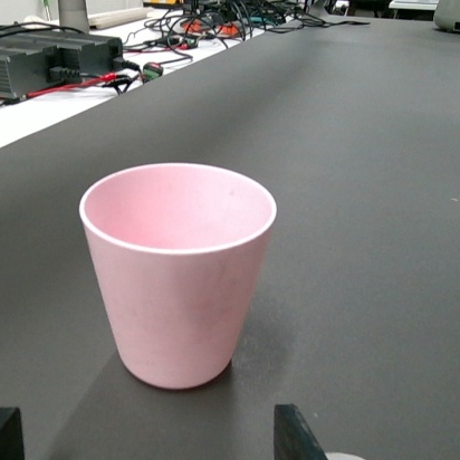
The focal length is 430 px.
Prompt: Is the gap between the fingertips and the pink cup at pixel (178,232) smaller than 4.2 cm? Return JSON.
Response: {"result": false}

